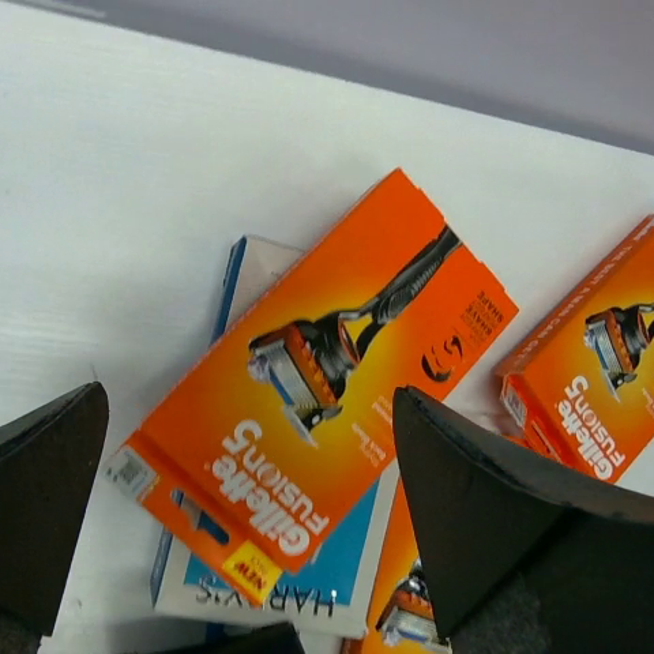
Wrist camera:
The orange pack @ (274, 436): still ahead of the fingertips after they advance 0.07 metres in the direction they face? No.
